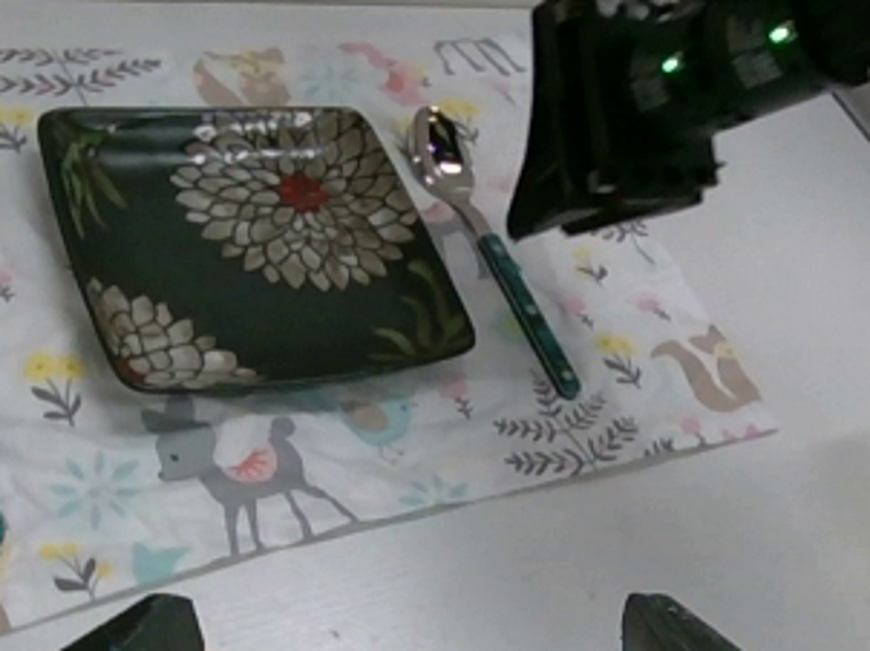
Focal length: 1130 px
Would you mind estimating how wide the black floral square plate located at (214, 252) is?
192 millimeters
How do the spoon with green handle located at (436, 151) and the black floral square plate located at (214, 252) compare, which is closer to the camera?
The black floral square plate
